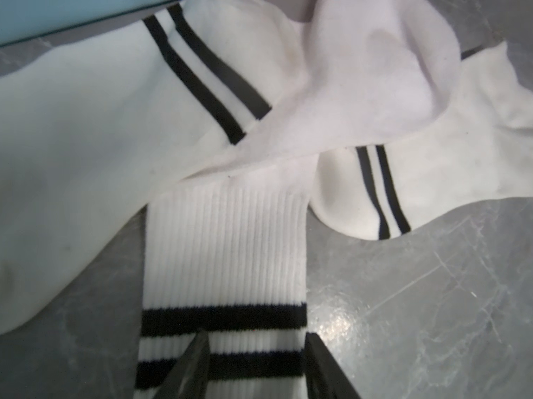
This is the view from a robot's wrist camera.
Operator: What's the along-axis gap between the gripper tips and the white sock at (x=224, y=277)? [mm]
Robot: 18 mm from the fingertips.
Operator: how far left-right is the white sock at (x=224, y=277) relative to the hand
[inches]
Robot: About 0.6 in to the left, I think.
